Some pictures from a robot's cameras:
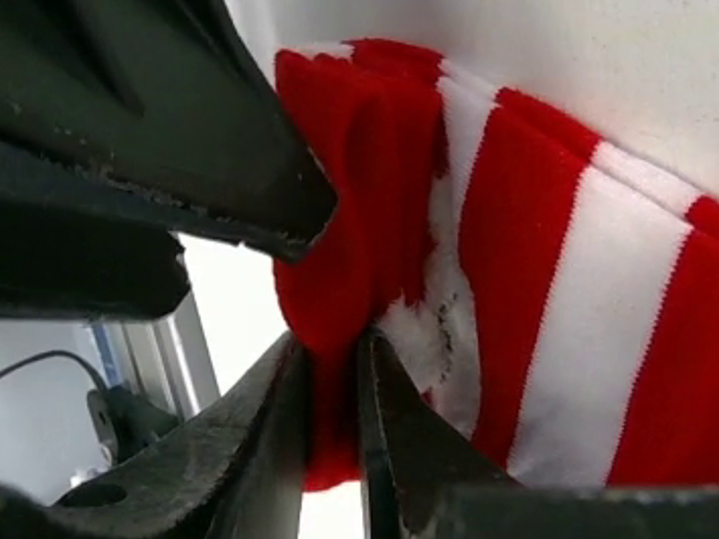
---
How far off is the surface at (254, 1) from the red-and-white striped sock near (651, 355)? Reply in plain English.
Measured point to point, the red-and-white striped sock near (651, 355) and the surface at (254, 1) are 106 mm apart.

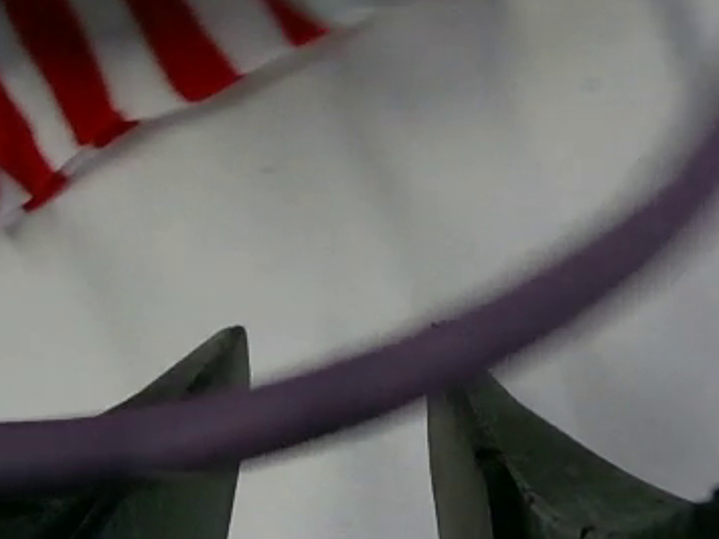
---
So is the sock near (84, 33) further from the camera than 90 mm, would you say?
yep

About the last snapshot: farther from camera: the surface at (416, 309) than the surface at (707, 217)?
yep

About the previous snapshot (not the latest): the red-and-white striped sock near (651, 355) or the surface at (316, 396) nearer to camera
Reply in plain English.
Checking the red-and-white striped sock near (651, 355) against the surface at (316, 396), the one with less depth is the red-and-white striped sock near (651, 355).

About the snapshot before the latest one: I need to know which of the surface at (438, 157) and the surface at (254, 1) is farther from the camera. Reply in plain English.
Comparing the surface at (438, 157) with the surface at (254, 1), the object at greater depth is the surface at (254, 1).

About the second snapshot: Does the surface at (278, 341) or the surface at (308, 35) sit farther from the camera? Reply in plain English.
Between the surface at (308, 35) and the surface at (278, 341), the one that lies farther from the camera is the surface at (278, 341).

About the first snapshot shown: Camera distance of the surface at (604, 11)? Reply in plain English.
The estimated depth of the surface at (604, 11) from the camera is 105 mm.

